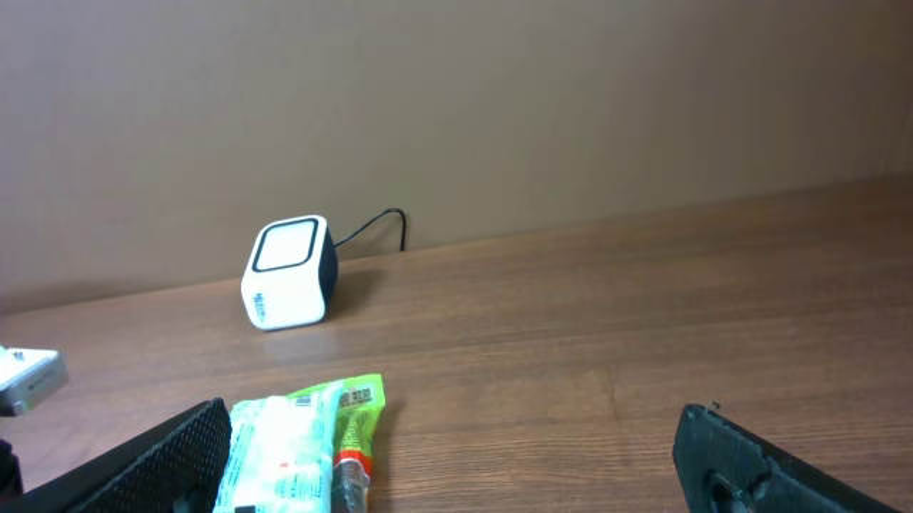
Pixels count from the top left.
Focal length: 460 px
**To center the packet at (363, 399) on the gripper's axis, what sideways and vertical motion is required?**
6.8 cm to the left and 17.2 cm down.

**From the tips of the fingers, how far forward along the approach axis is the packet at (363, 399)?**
Roughly 19.8 cm.

